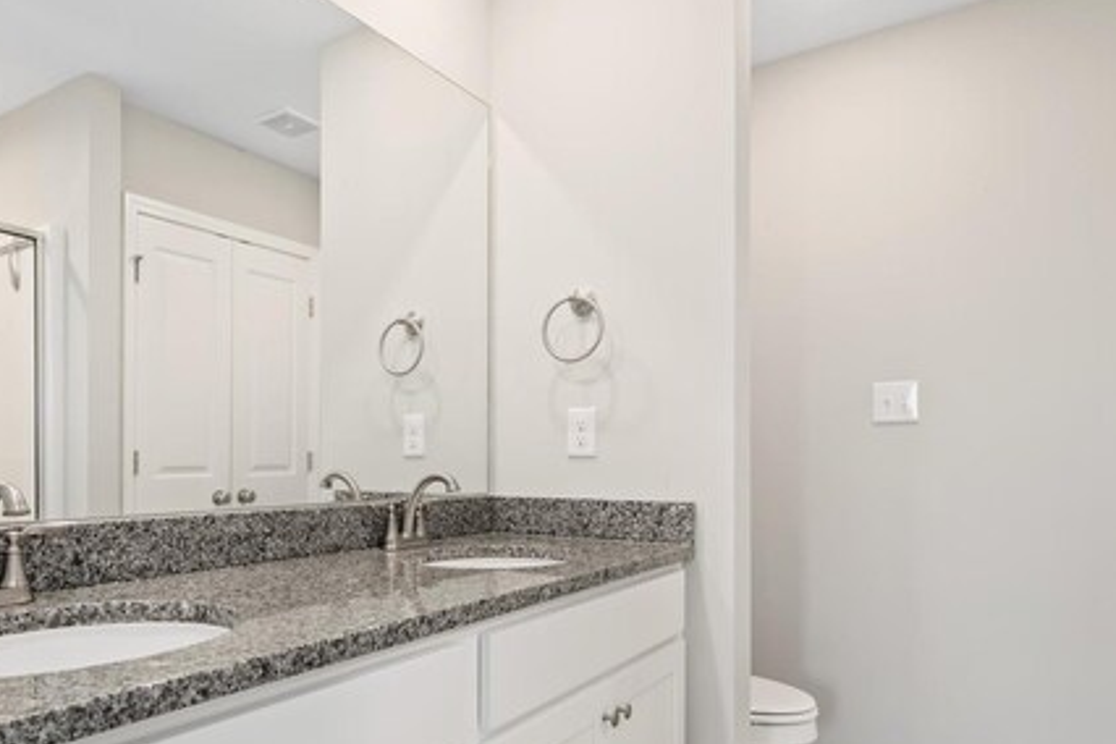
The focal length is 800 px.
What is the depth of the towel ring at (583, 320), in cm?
197.7
